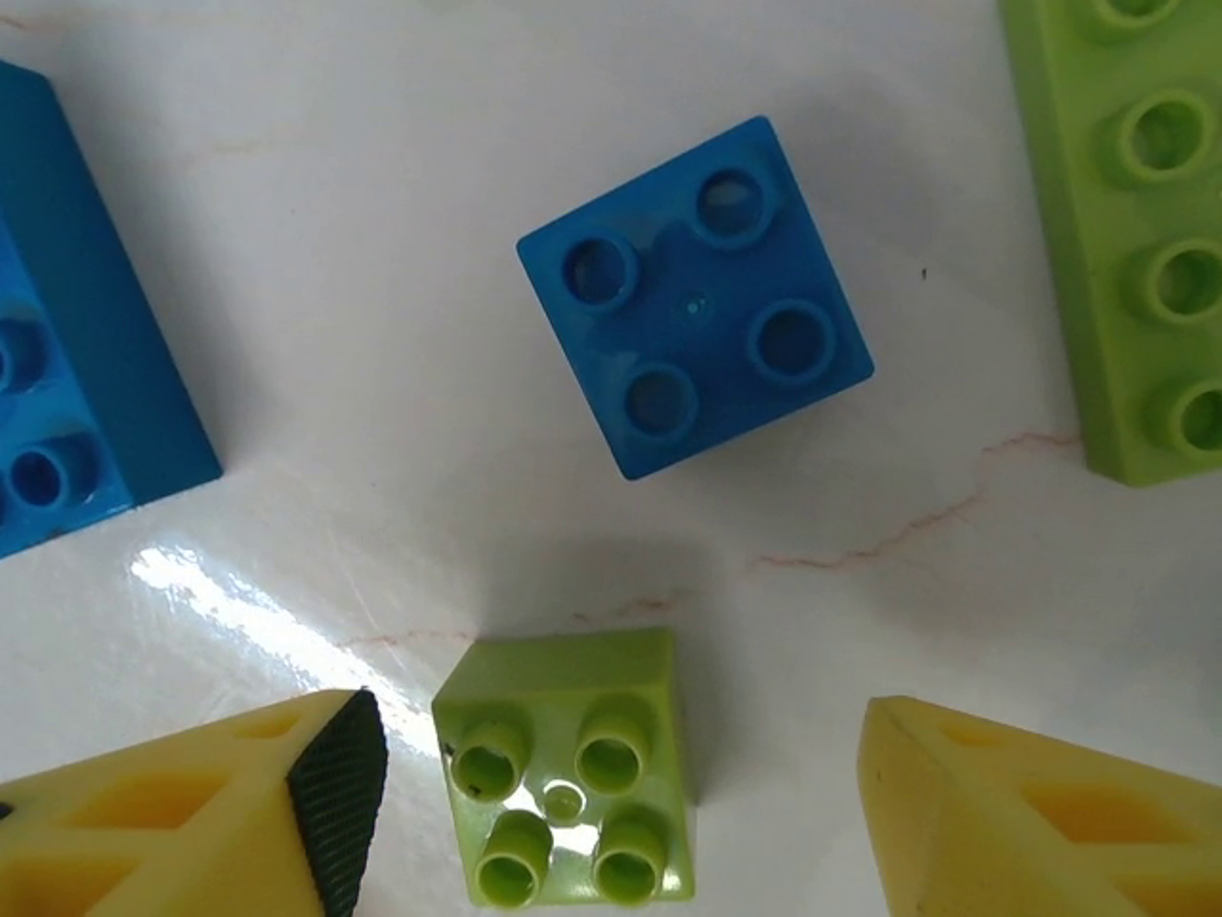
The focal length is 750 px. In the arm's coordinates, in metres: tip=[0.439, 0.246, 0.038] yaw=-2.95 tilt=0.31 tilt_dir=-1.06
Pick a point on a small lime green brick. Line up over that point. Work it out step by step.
Small lime green brick: pixel (568, 793)
Where the gripper would land: (618, 725)
Error right in the picture ≈ -0.006 m
Error up in the picture ≈ -0.011 m
Picture right, in the arm's axes = (cos(yaw), sin(yaw)) = (cos(-2.95), sin(-2.95)) = (-0.982, -0.190)
Picture up, in the arm's axes = (-sin(yaw), cos(yaw)) = (0.190, -0.982)
Move = error right × picture right + error up × picture up = -0.006 × (-0.982, -0.190) + (-0.011) × (0.190, -0.982) = (0.004, 0.012) m
Target = tip + move = (0.439, 0.246) + (0.004, 0.012) = (0.443, 0.258) m
Distance to move = √(0.004² + 0.012²) = 0.013 m
Lined up already (within 0.02 m)? 0.013 < 0.02, so yes
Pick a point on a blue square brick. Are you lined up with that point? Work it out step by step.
Blue square brick: pixel (694, 297)
Where the gripper would land: (618, 725)
Error right in the picture ≈ 0.008 m
Error up in the picture ≈ 0.052 m
Picture right, in the arm's axes = (cos(yaw), sin(yaw)) = (cos(-2.95), sin(-2.95)) = (-0.982, -0.190)
Picture up, in the arm's axes = (-sin(yaw), cos(yaw)) = (0.190, -0.982)
Move = error right × picture right + error up × picture up = 0.008 × (-0.982, -0.190) + 0.052 × (0.190, -0.982) = (0.002, -0.053) m
Target = tip + move = (0.439, 0.246) + (0.002, -0.053) = (0.441, 0.193) m
Distance to move = √(0.002² + (-0.053)²) = 0.053 m
Lined up (within 0.02 m)? 0.053 ≥ 0.02, so no
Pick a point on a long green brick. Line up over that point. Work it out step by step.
Long green brick: pixel (1127, 230)
Where the gripper would land: (618, 725)
Error right in the picture ≈ 0.059 m
Error up in the picture ≈ 0.061 m
Picture right, in the arm's axes = (cos(yaw), sin(yaw)) = (cos(-2.95), sin(-2.95)) = (-0.982, -0.190)
Picture up, in the arm's axes = (-sin(yaw), cos(yaw)) = (0.190, -0.982)
Move = error right × picture right + error up × picture up = 0.059 × (-0.982, -0.190) + 0.061 × (0.190, -0.982) = (-0.046, -0.071) m
Target = tip + move = (0.439, 0.246) + (-0.046, -0.071) = (0.393, 0.175) m
Distance to move = √((-0.046)² + (-0.071)²) = 0.085 m
Lined up already (within 0.02 m)? 0.085 ≥ 0.02, so no
